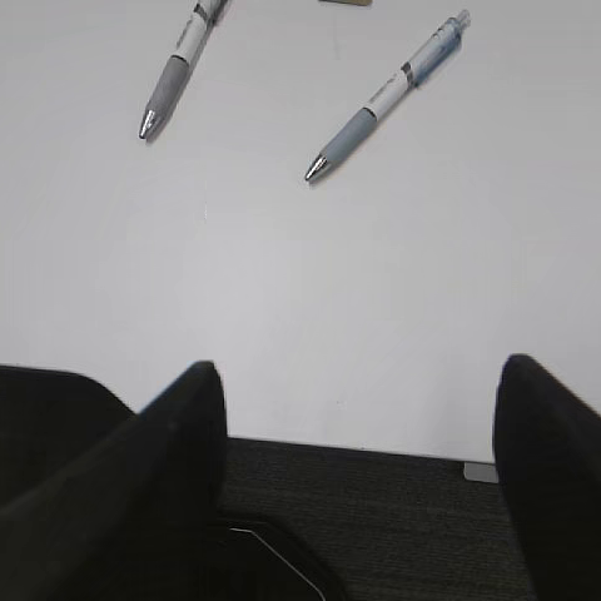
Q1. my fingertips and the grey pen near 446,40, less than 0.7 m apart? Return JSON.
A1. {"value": true}

